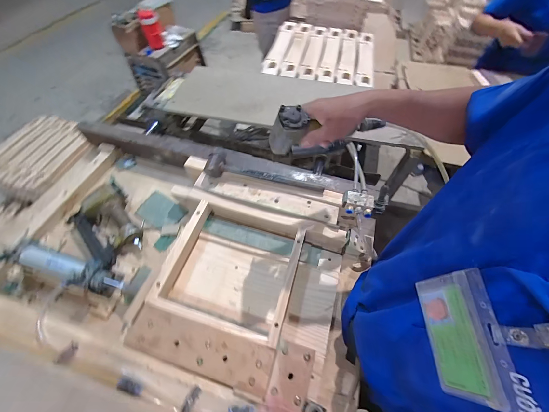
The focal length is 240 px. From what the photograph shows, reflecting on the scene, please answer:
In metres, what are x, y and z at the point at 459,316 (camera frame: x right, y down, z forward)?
(0.170, 0.101, 0.220)

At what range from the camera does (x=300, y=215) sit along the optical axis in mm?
618

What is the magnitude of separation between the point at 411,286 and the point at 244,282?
38.0 cm

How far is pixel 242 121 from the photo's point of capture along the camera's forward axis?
77.2 cm

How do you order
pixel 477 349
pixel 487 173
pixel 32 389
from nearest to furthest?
pixel 477 349 → pixel 487 173 → pixel 32 389

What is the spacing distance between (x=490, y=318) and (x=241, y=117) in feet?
2.42

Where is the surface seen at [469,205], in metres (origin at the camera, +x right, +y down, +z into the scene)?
(0.210, 0.000, 0.258)

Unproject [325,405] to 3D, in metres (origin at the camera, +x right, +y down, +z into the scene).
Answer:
(0.102, 0.396, 0.475)

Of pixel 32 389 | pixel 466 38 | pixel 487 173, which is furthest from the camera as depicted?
pixel 466 38

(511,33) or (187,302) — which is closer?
(187,302)

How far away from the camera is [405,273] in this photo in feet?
1.09

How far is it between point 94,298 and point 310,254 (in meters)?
0.53

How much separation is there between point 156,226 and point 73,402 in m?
0.39

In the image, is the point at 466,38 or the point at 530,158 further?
the point at 466,38

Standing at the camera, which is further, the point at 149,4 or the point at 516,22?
the point at 149,4

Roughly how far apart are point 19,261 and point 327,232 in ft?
2.38

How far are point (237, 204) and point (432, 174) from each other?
5.131ft

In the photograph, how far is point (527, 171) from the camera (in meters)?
0.21

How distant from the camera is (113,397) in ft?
1.25

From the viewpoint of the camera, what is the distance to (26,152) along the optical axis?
137.4 cm

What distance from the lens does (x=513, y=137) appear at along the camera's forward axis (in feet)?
0.81

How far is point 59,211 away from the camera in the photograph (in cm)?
66.7

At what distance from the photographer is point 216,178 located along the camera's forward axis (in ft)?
2.21
